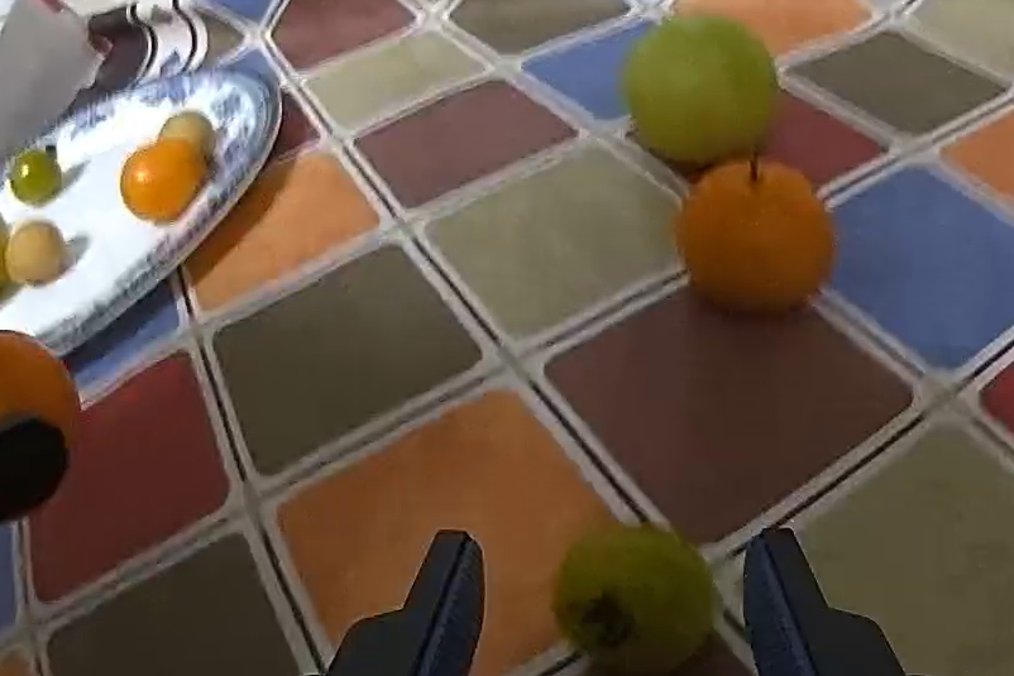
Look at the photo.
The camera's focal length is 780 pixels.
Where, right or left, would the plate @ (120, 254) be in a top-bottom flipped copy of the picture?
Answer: left
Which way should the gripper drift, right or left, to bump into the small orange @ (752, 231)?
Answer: right
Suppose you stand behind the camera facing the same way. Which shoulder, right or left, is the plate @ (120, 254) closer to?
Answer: left
